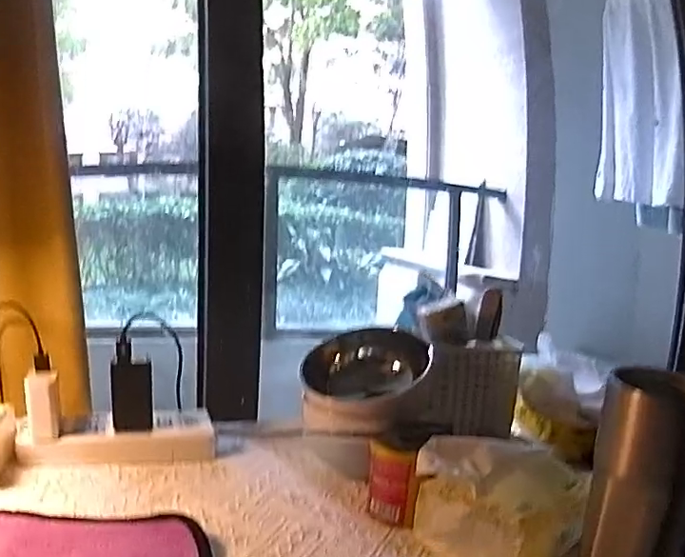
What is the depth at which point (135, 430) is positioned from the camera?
492 mm

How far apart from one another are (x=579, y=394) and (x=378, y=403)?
213 millimetres

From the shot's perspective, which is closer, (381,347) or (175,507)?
(175,507)

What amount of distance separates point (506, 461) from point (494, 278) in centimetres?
191.6

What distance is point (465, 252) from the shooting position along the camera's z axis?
2299 mm

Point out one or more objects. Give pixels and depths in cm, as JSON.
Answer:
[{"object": "steel tumbler", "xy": [641, 490], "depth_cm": 28.9}, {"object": "red can", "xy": [395, 482], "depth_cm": 41.0}]

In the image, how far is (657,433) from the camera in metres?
0.28

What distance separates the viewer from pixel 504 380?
1.757ft

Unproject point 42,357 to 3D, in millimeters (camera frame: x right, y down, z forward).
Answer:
(-268, 65, 475)

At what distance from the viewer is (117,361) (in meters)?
0.48

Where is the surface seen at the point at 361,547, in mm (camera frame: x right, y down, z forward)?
(20, 183, 381)

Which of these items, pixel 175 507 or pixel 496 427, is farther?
pixel 496 427

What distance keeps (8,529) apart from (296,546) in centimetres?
20.7

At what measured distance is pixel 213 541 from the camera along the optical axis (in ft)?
1.21

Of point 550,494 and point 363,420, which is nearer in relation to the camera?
point 550,494

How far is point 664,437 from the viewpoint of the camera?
0.28 m

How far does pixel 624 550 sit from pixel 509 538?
77 mm

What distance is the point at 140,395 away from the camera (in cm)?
49.2
